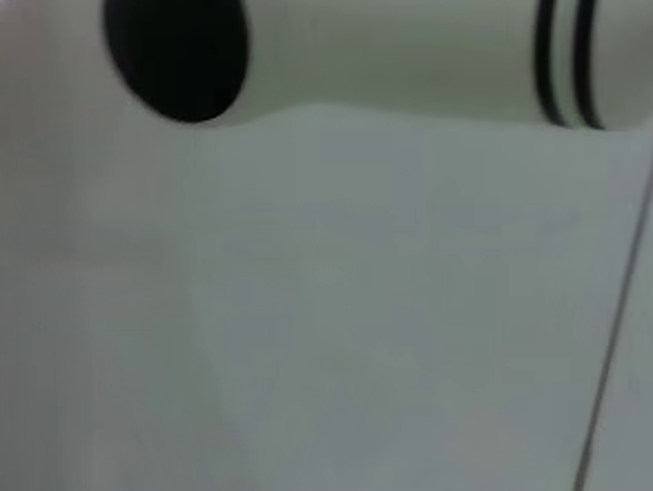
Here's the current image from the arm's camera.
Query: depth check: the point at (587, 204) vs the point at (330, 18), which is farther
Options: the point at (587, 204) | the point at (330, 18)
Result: the point at (587, 204)
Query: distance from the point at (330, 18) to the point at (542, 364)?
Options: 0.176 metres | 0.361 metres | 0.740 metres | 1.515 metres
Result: 0.361 metres
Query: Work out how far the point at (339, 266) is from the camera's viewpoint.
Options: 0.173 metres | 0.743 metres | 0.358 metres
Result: 0.743 metres
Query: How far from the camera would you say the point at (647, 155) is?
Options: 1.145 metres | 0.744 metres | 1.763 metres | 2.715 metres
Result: 0.744 metres
